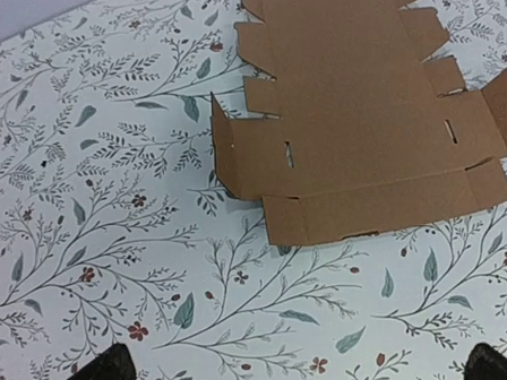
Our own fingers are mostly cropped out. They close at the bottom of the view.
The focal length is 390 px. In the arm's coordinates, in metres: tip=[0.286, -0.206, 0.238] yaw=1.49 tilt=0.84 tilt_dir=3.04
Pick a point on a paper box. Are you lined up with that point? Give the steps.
Paper box: at (366, 129)
Going straight down, the gripper lands at: (290, 344)
Gap right in the picture ≈ 0.074 m
Gap up in the picture ≈ 0.209 m
Picture right, in the arm's axes = (cos(yaw), sin(yaw)) = (cos(1.49), sin(1.49)) = (0.081, 0.997)
Picture up, in the arm's axes = (-sin(yaw), cos(yaw)) = (-0.997, 0.081)
Move = gap right * picture right + gap up * picture up = 0.074 * (0.081, 0.997) + 0.209 * (-0.997, 0.081) = (-0.202, 0.091) m
Target = tip + move = (0.286, -0.206) + (-0.202, 0.091) = (0.084, -0.115) m
Distance to move = sqrt((-0.202)^2 + 0.091^2) = 0.222 m
Lined up (within 0.02 m)? 0.222 >= 0.02, so no
